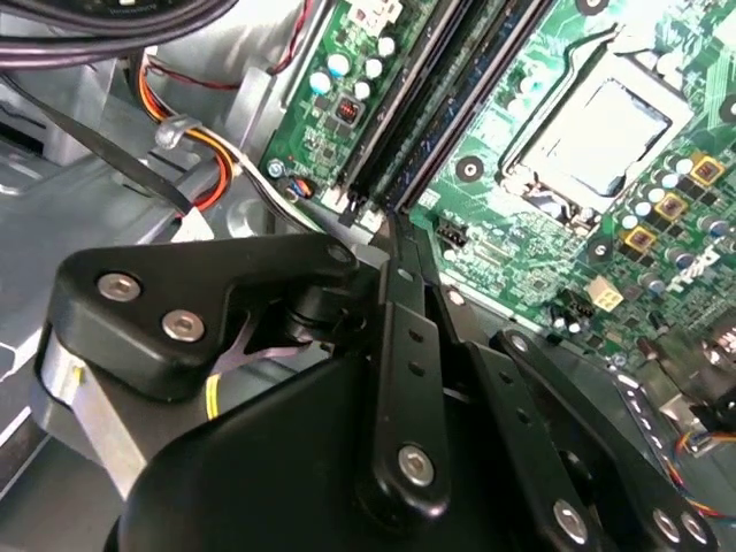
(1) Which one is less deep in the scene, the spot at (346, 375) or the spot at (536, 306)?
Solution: spot at (346, 375)
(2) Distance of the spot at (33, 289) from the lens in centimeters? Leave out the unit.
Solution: 9.9
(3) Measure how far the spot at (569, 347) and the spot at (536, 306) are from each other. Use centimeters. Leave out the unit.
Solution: 4.2
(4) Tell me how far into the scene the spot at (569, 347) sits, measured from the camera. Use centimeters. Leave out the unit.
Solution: 25.3
